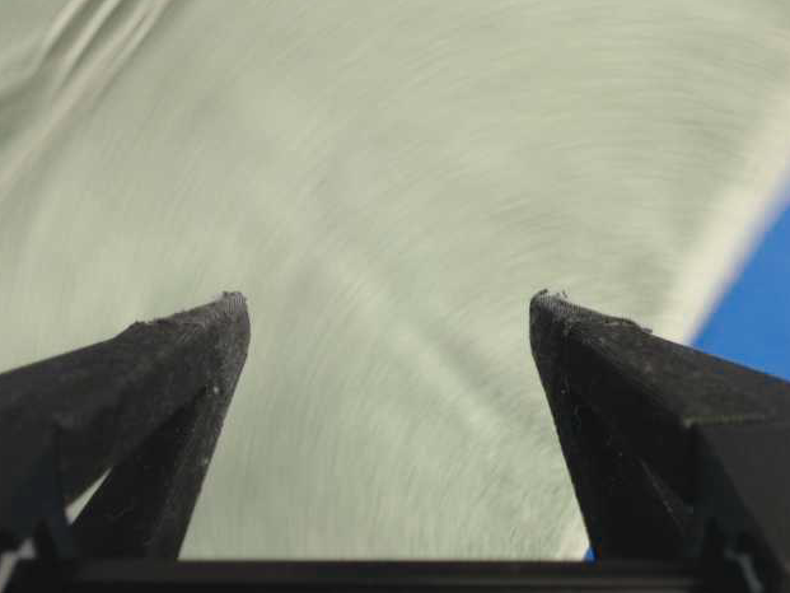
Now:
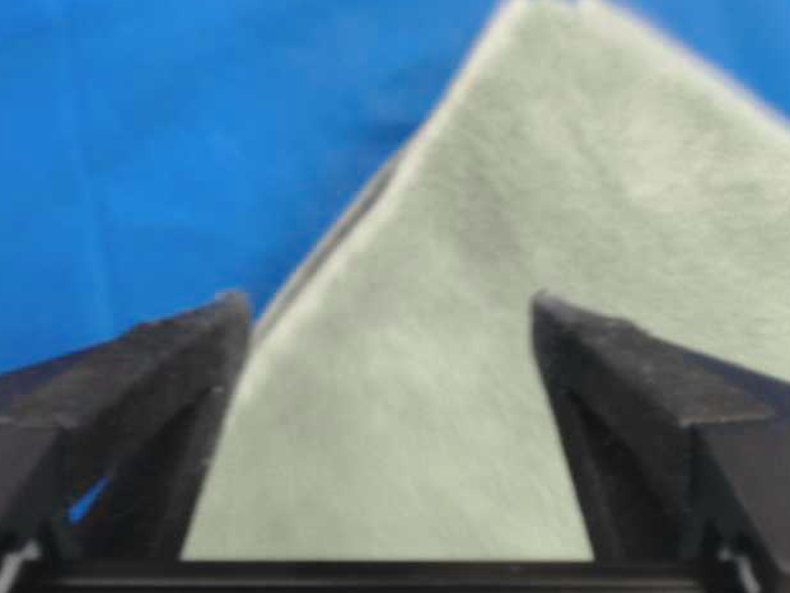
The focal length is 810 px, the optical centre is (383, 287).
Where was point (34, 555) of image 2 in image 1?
on the gripper
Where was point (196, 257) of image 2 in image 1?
out of view
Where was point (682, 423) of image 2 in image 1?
on the gripper
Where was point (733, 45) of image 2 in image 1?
out of view
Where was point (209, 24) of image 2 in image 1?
out of view
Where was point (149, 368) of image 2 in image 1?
on the gripper
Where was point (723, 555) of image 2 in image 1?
on the gripper
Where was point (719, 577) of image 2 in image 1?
on the gripper
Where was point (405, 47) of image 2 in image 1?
out of view
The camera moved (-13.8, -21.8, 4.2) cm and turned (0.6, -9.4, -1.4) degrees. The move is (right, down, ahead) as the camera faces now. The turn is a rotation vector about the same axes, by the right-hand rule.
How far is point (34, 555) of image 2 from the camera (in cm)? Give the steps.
Match in image 1: it moves with the camera, so can't triangulate
Depth: about 8.7 cm
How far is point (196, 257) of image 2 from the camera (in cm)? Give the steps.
Match in image 1: out of view, so can't triangulate
Depth: about 34.1 cm
